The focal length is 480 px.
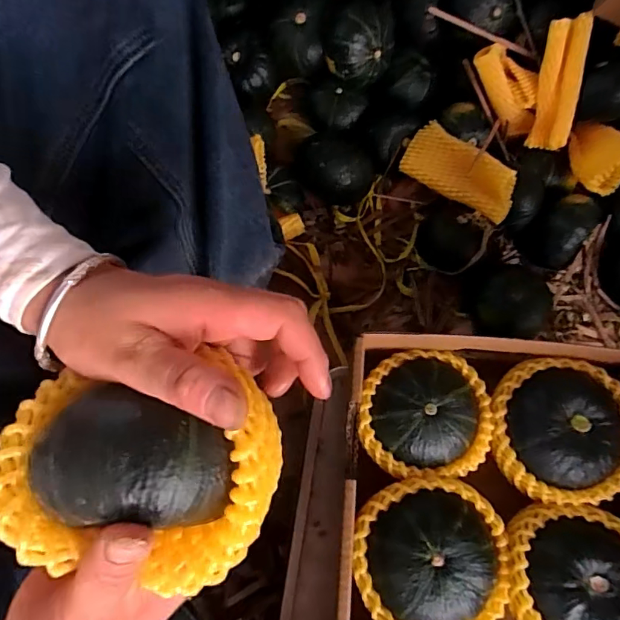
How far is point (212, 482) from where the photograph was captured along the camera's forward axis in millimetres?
199

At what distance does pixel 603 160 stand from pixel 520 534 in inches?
16.50

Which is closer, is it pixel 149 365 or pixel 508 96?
pixel 149 365

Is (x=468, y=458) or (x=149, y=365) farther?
(x=468, y=458)

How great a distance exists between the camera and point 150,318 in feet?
0.668

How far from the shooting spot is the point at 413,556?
35.4 cm

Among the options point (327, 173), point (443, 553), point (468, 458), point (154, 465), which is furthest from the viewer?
point (327, 173)

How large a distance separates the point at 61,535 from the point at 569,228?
0.562m

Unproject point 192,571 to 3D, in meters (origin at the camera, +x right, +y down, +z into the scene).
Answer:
(-0.050, 0.111, 0.202)

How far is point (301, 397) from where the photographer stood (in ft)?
1.793

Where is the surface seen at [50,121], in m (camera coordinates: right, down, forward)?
(-0.171, -0.124, 0.313)

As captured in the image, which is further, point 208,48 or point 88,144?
point 208,48

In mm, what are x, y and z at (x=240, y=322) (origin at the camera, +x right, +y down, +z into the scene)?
(-31, 6, 214)

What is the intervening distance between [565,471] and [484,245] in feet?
0.872

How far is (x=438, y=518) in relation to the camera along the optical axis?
366 millimetres

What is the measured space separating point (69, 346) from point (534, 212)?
20.65 inches

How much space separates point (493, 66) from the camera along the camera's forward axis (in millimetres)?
554

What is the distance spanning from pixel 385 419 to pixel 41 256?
0.924 ft

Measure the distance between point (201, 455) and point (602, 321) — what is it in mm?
549

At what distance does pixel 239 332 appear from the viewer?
216mm

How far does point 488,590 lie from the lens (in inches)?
14.19

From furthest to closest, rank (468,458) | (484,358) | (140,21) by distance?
(484,358)
(468,458)
(140,21)

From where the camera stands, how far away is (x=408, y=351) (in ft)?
1.398
